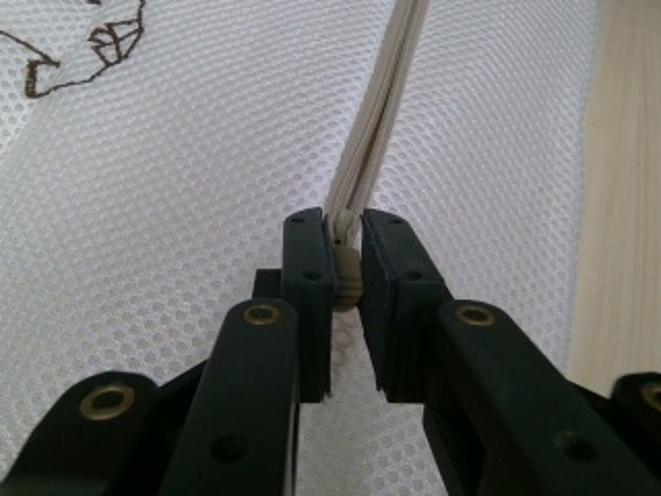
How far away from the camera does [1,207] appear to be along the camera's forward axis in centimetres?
14.1

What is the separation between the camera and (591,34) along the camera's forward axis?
0.209 metres

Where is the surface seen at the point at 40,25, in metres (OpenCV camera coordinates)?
(-0.111, -0.085, 0.165)

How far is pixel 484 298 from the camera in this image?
15.4 cm

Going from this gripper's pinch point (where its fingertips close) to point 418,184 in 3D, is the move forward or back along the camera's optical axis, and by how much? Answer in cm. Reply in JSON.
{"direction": "forward", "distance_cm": 5.3}

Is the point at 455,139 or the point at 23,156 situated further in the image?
the point at 455,139

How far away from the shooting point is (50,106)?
0.507ft

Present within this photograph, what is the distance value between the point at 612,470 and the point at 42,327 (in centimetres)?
14.2

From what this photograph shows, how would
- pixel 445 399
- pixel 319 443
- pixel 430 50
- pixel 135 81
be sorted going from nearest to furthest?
pixel 445 399 → pixel 319 443 → pixel 135 81 → pixel 430 50

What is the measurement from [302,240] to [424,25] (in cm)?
14.3

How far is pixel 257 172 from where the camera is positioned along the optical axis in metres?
0.157

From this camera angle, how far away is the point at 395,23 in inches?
7.54

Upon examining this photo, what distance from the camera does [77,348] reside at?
12.9 centimetres

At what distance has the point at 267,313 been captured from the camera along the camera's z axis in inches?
3.00

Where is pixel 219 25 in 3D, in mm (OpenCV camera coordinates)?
(-44, -89, 177)

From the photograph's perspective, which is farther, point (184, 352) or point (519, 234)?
point (519, 234)

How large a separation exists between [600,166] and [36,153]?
0.212m

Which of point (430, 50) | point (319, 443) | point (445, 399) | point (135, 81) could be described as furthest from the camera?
point (430, 50)

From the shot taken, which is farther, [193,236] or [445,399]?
[193,236]

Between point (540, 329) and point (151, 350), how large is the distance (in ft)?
0.415

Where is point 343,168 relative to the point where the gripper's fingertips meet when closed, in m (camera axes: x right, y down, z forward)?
(-0.001, -0.030, 0.048)

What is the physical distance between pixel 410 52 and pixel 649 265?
12.4cm

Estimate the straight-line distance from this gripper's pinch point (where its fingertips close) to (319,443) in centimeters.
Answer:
5.8

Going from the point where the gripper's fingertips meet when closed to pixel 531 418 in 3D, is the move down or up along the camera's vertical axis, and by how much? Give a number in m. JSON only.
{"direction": "down", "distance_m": 0.018}

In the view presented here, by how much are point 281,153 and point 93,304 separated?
0.080 m

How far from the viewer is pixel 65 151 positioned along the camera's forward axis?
0.149 meters

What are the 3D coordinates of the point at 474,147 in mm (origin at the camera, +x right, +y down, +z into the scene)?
(55, -39, 175)
